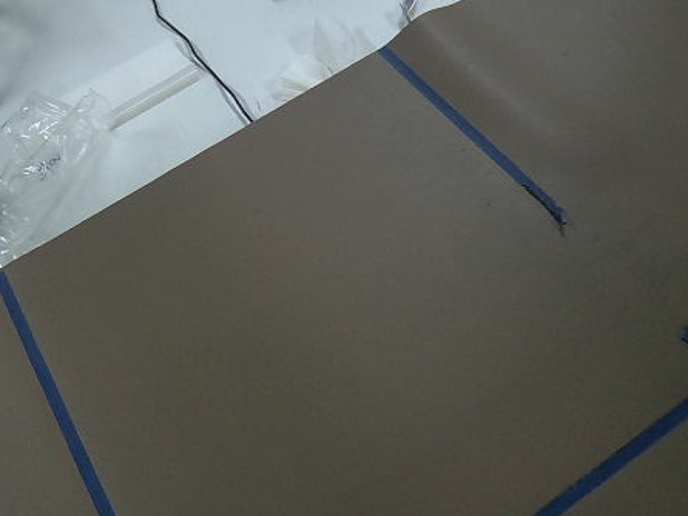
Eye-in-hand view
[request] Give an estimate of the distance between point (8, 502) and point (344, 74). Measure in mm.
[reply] approx. 455 mm
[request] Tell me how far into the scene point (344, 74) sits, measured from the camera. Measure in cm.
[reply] approx. 67.1 cm
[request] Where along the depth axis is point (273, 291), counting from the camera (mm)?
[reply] approx. 565 mm
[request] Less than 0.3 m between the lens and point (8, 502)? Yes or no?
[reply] no
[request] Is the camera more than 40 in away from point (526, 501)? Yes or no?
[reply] no
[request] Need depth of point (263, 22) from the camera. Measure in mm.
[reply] approx. 870 mm
